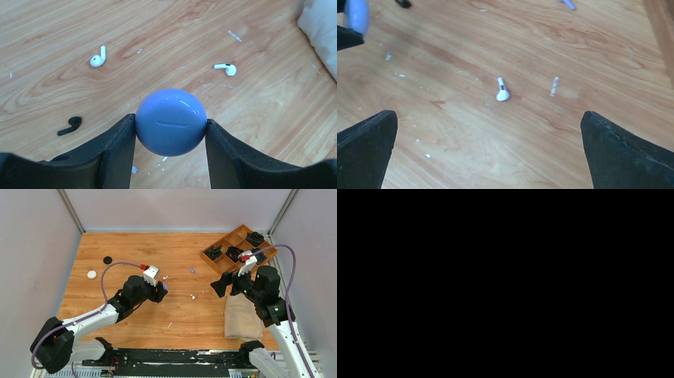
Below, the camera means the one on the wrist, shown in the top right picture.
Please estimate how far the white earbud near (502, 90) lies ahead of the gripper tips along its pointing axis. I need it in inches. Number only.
6.5
